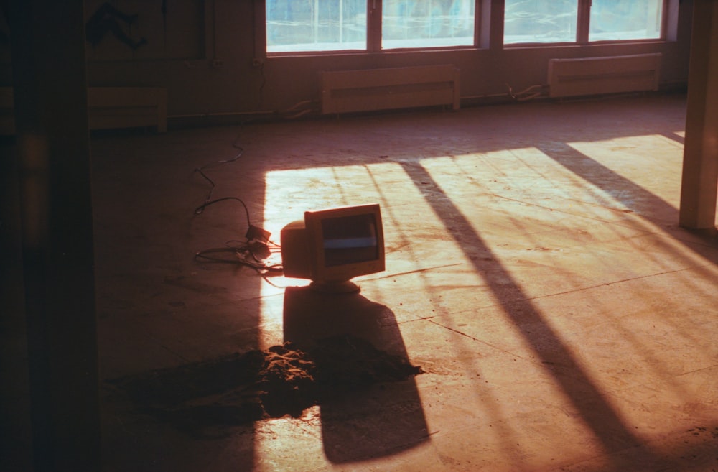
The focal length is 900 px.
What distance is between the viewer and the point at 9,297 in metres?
4.61

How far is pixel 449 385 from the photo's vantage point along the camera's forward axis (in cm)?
362

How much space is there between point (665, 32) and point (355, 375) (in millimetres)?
12557

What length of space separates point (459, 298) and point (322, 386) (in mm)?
1356

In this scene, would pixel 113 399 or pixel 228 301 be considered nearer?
pixel 113 399

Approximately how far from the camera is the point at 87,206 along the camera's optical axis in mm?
2398

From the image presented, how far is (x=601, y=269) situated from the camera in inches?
207

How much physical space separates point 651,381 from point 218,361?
180 cm

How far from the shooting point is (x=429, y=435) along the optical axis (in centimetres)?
319

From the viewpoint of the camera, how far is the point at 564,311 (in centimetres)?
452

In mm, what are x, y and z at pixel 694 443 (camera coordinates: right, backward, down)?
(1171, -3137, 724)

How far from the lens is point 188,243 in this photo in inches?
227

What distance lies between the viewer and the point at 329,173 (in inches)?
318

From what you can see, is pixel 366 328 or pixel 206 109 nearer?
pixel 366 328

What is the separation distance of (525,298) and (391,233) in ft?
5.01

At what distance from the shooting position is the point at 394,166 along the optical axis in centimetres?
845

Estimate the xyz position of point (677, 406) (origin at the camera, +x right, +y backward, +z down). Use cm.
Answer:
(121, -343, 65)

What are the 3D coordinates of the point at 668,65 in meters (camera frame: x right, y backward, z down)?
(4.98, -14.45, -2.75)

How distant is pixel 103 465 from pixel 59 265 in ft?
2.78

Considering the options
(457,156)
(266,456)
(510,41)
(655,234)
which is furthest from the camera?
(510,41)

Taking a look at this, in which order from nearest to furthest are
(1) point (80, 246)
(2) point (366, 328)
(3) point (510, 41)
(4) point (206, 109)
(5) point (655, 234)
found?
1. (1) point (80, 246)
2. (2) point (366, 328)
3. (5) point (655, 234)
4. (4) point (206, 109)
5. (3) point (510, 41)

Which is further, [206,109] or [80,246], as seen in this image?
[206,109]

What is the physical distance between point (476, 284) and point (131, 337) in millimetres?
1902
